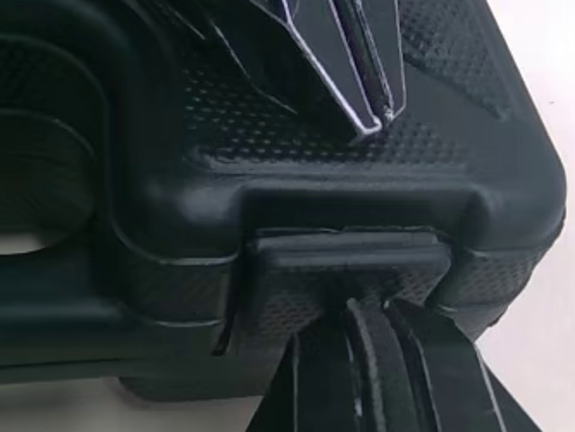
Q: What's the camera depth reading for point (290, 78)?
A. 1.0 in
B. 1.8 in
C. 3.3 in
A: C.
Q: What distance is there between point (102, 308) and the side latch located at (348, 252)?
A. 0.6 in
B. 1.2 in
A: B.
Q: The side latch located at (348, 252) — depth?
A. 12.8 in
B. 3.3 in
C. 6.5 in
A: B.
